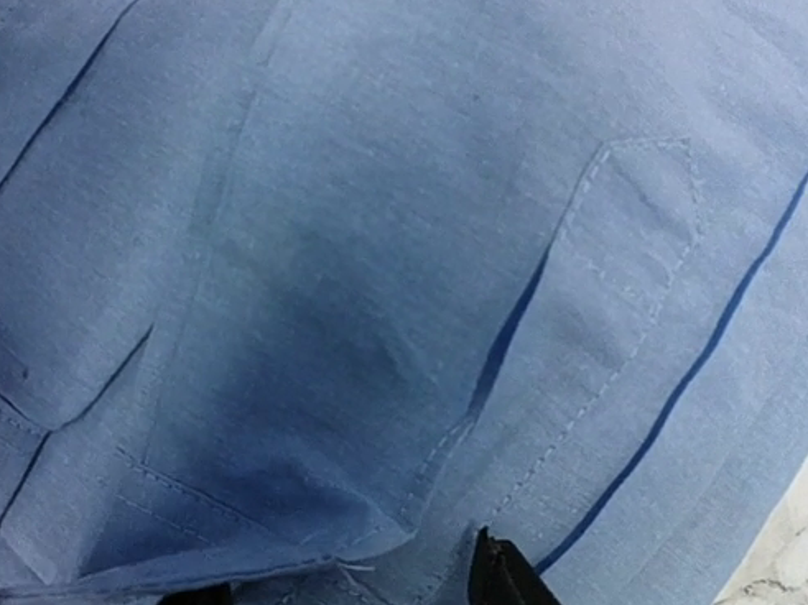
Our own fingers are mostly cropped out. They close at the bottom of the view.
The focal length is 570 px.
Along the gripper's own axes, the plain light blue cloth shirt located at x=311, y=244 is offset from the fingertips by 0 cm left, 5 cm up and 3 cm forward.
